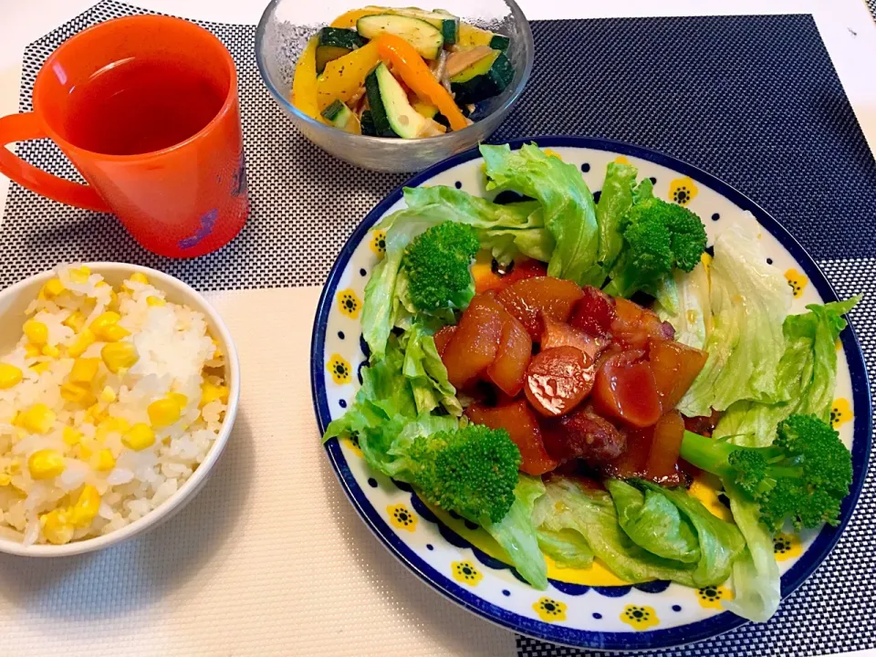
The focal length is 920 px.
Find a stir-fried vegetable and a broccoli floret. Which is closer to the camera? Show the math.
Stir-fried vegetable: at (411, 63), depth ≈ 44.5 cm
Broccoli floret: at (784, 470), depth ≈ 35.1 cm
Depths: 35.1 < 44.5
Closer: broccoli floret
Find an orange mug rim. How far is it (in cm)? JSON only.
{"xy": [112, 24], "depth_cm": 38.9}
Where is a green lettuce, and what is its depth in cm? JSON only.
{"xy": [610, 536], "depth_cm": 35.9}
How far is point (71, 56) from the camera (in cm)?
38.5
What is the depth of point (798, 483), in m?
0.35
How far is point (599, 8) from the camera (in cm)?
54.9
